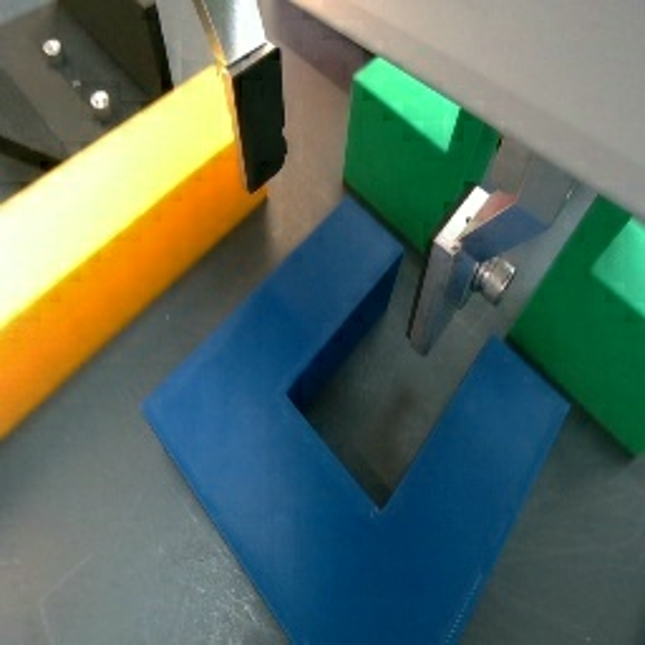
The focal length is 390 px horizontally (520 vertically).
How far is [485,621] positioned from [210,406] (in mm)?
106

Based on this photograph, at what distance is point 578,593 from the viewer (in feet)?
0.44

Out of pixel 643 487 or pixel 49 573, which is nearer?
pixel 49 573

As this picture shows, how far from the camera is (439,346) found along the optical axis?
0.565ft

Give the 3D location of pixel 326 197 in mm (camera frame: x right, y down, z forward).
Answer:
(6, -48, 204)

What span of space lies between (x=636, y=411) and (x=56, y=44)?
31.3 cm

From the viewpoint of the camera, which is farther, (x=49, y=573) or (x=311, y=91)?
(x=311, y=91)

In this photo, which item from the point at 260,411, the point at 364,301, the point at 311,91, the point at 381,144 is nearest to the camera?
the point at 260,411

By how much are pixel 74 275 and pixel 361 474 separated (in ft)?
0.38

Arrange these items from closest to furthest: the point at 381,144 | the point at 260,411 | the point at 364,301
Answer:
1. the point at 260,411
2. the point at 364,301
3. the point at 381,144

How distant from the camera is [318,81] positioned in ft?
0.80

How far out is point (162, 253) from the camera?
0.537ft

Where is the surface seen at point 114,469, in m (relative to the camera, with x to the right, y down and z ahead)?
(-0.074, 0.041, 0.143)

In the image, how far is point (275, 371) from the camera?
0.13 m

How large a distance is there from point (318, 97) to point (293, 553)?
0.653 ft

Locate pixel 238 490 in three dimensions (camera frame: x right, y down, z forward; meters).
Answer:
(-0.022, 0.036, 0.113)

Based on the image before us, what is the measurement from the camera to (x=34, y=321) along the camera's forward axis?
0.13 m

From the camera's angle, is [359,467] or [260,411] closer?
[260,411]

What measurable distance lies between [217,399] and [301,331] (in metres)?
0.03

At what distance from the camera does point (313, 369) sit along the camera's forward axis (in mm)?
138

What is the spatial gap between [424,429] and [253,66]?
117 mm

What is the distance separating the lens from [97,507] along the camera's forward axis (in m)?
0.14

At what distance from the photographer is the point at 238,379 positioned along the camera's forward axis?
12.8 centimetres
